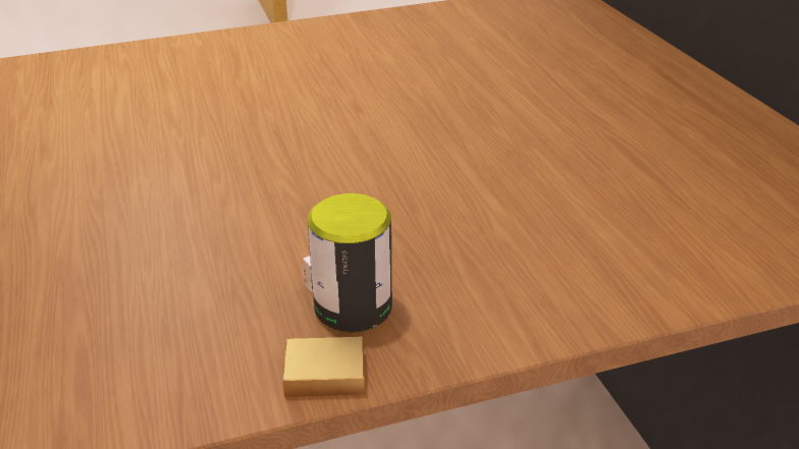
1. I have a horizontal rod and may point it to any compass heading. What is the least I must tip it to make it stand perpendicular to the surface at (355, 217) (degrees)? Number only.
90
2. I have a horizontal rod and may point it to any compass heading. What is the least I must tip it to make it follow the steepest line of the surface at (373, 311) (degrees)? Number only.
90
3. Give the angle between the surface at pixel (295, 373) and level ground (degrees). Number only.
0
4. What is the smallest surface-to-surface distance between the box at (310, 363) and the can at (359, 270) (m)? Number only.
0.023
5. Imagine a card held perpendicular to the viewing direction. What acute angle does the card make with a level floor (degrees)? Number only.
55
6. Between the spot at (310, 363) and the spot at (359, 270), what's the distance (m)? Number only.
0.090
